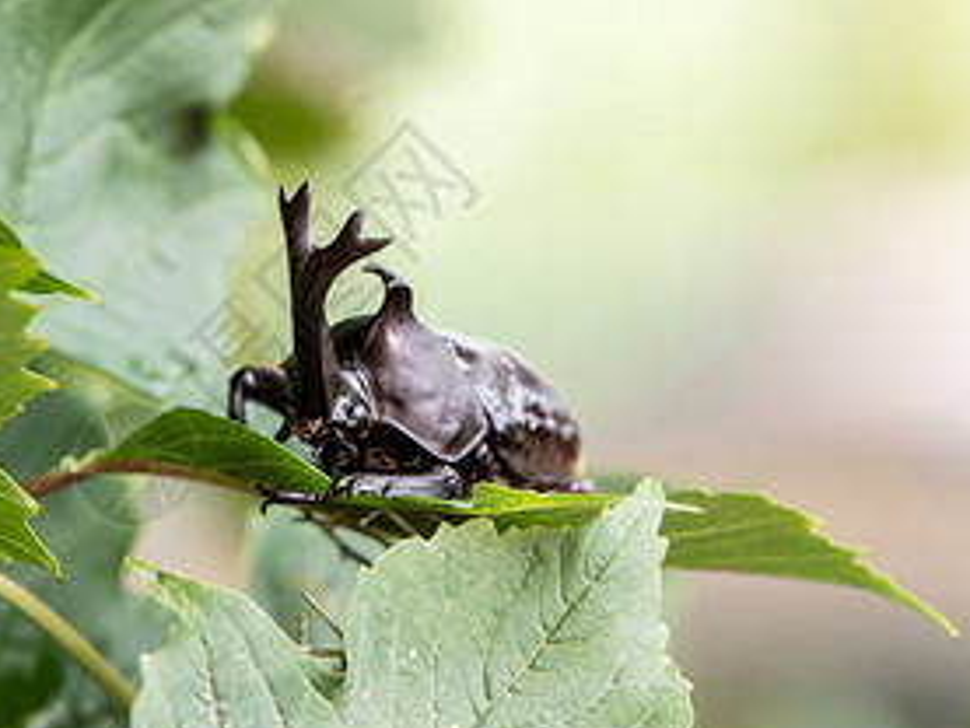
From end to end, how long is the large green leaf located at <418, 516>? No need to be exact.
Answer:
100 millimeters
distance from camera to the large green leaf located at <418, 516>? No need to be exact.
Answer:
280 millimeters
